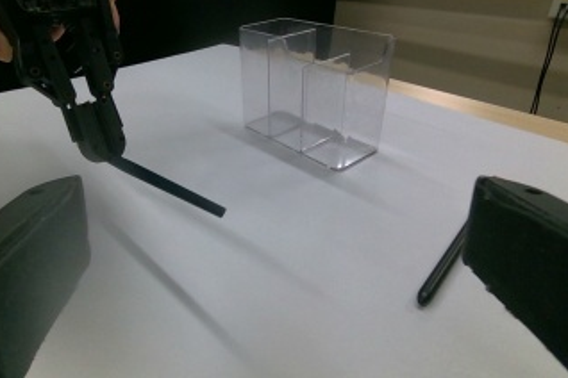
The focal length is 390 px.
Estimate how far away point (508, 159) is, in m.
0.322
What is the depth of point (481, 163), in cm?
32.0
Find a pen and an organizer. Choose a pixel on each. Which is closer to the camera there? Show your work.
Pen: at (440, 271), depth ≈ 21.4 cm
Organizer: at (313, 65), depth ≈ 29.5 cm
Depths: 21.4 < 29.5
Closer to the camera: pen
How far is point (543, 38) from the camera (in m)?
1.191
